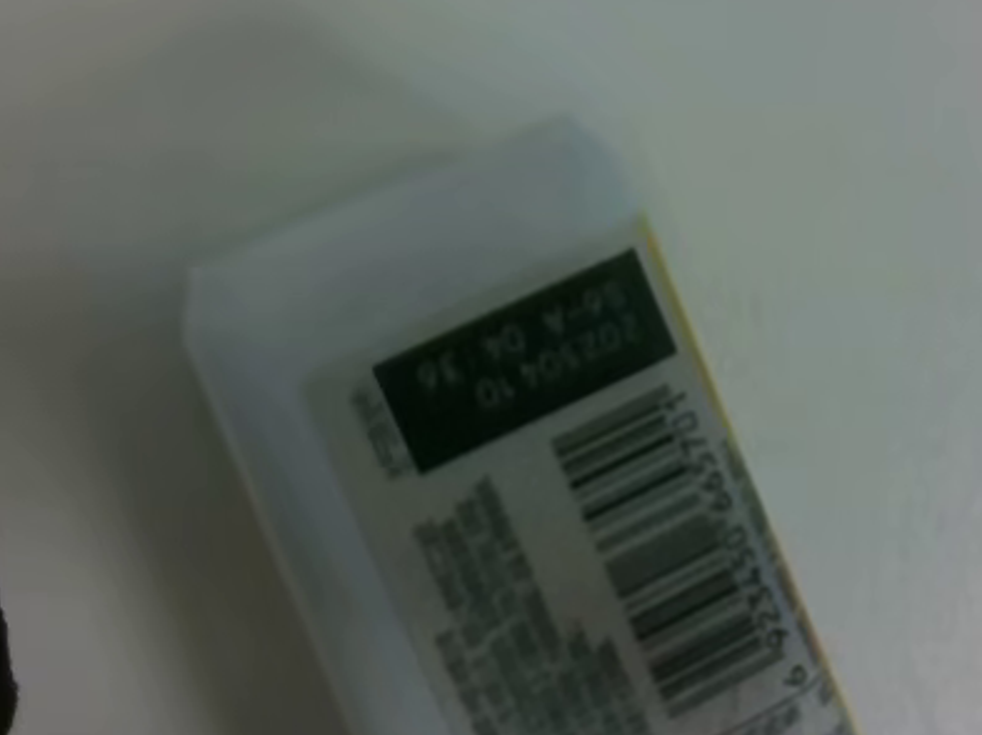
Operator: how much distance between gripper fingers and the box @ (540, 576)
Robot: 0.9cm.
